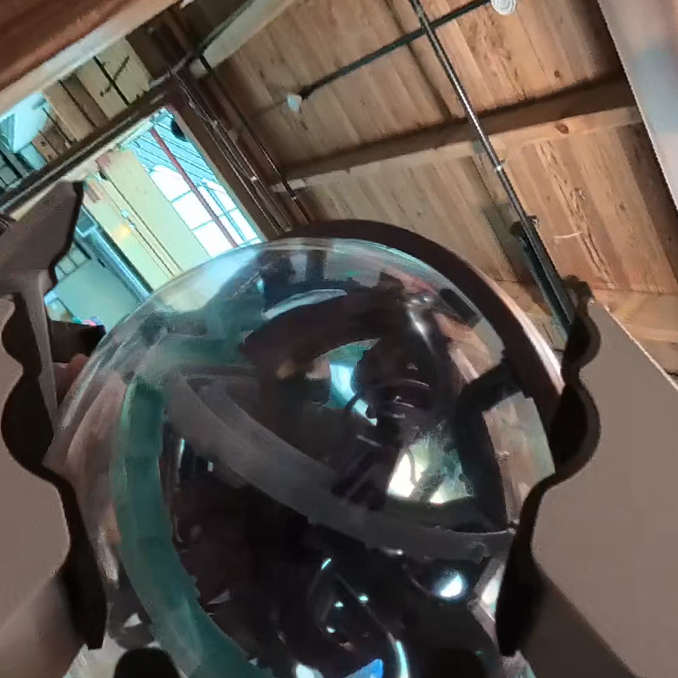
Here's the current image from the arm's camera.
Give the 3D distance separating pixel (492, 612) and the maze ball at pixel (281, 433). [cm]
6.7cm
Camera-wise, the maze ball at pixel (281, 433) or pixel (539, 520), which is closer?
Pixel (539, 520)
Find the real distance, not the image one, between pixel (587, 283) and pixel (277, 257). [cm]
390.4cm
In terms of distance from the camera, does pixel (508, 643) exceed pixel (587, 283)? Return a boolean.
False
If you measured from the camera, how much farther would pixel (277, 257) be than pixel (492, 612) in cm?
3.2cm
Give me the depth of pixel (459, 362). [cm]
16.7cm
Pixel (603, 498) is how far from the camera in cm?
8.0cm
